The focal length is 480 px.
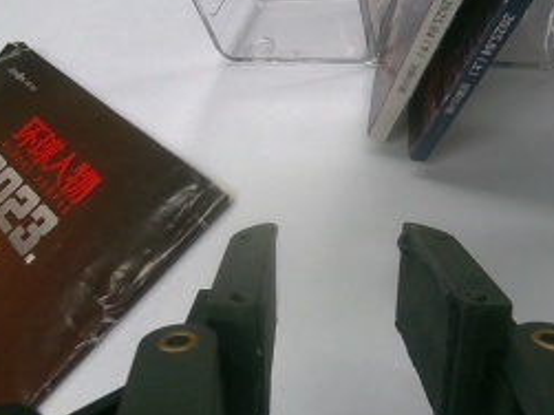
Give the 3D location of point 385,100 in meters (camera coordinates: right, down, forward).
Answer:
(0.039, -0.038, 0.171)

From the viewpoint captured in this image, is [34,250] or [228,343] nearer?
[228,343]

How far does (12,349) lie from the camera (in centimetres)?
19.2

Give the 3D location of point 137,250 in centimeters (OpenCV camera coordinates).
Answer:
(-5.7, 1.8, 20.0)

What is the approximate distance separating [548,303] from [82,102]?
0.796 ft

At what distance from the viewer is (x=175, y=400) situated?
0.057m

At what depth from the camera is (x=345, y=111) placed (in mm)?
212

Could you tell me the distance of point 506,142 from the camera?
180mm

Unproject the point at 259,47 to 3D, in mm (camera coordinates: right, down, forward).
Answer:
(-9, -81, 249)

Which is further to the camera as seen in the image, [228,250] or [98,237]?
[98,237]

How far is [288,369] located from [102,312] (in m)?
0.080

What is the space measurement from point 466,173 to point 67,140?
0.642 feet

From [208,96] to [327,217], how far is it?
0.099m

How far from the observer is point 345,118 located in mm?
210

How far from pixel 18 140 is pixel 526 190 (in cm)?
25.0

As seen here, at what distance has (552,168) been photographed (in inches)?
6.63

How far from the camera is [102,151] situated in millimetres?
240

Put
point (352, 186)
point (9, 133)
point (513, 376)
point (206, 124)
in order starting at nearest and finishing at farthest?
point (513, 376), point (352, 186), point (206, 124), point (9, 133)

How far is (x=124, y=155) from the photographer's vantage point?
234 mm

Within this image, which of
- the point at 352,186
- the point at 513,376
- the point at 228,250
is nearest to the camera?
the point at 513,376

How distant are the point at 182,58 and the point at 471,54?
0.173 metres

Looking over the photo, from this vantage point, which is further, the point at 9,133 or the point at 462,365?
the point at 9,133

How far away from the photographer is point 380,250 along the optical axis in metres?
0.171
